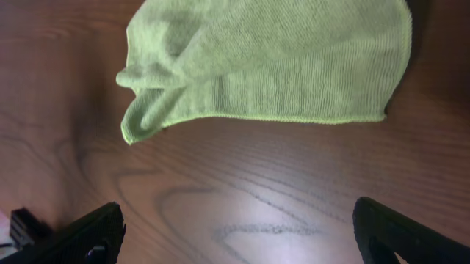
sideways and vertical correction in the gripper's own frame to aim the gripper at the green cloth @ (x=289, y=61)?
1.8 inches to the right, then 1.7 inches up
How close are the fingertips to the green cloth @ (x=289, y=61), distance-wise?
approx. 5.6 inches
